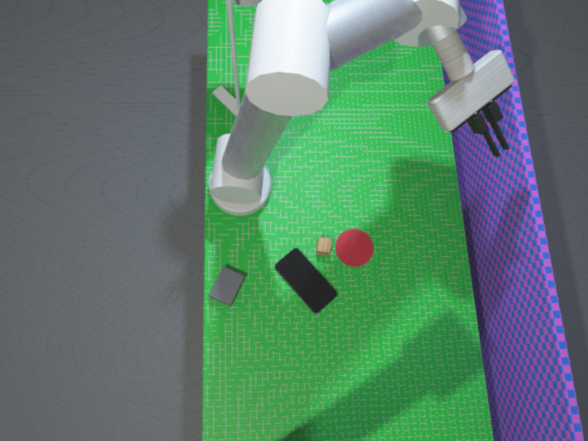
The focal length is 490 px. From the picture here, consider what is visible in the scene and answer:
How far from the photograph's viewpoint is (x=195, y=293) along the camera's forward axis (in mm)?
1736

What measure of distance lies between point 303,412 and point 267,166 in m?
0.561

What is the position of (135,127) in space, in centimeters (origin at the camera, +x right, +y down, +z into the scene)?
(-61.0, -35.8, 189.8)

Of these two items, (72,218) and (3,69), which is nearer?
(72,218)

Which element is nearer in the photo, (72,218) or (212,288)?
(212,288)

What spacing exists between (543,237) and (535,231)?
19 millimetres

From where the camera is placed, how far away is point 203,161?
1.877 m

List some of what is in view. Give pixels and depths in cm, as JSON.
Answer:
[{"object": "block", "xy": [323, 246], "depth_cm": 110.8}, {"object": "phone", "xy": [306, 280], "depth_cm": 110.8}, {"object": "coaster", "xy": [354, 247], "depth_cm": 114.1}, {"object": "box", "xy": [227, 286], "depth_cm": 107.7}]

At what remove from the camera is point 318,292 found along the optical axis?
3.617 feet

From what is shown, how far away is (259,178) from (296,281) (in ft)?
0.815

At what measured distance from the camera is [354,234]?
1150mm

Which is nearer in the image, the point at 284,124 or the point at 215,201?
the point at 284,124

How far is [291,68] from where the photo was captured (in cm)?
59.7

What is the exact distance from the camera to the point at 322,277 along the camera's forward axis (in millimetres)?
1112

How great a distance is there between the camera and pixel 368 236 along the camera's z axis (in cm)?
115.1

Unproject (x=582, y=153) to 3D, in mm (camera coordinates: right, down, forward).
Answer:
(1166, -269, 1992)

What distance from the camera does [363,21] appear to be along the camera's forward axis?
2.194 ft

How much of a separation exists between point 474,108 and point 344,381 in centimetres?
61.3
